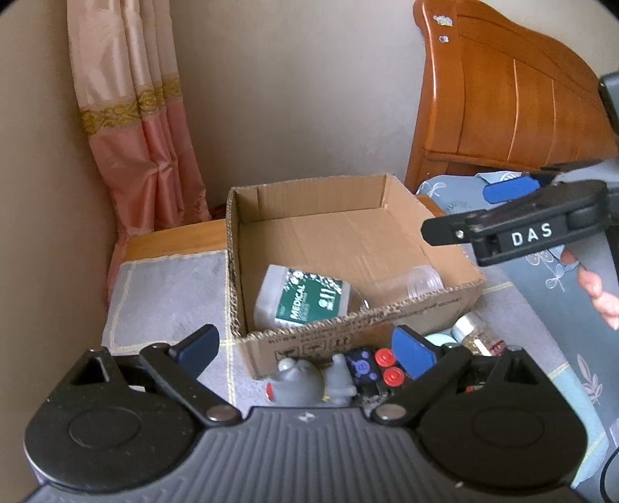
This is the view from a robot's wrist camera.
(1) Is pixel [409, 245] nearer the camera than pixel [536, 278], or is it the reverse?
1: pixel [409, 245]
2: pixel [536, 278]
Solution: 1
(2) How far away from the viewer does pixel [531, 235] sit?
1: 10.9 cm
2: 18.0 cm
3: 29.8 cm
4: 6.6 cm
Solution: 1
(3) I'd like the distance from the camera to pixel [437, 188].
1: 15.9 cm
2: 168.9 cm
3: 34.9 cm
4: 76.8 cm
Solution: 4
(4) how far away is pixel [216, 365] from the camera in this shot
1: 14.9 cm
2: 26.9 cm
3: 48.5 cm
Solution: 2
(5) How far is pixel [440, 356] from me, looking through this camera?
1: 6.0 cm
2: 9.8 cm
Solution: 2
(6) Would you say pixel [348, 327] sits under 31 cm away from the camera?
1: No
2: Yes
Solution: 2
